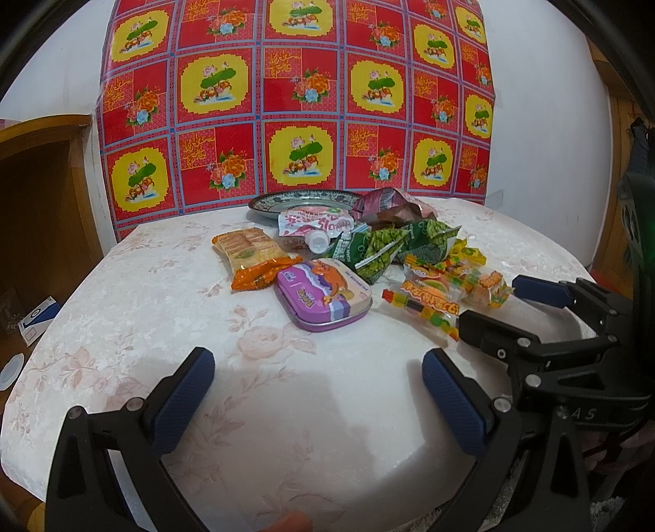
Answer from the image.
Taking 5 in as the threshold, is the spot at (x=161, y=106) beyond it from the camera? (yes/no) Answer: yes
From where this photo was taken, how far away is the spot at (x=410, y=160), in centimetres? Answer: 45.1
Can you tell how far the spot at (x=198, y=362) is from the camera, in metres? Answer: 0.094
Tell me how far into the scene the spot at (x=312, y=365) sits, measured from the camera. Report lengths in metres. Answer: 0.117
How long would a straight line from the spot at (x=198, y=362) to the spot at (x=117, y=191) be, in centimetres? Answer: 42.6
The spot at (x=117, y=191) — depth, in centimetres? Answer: 32.1
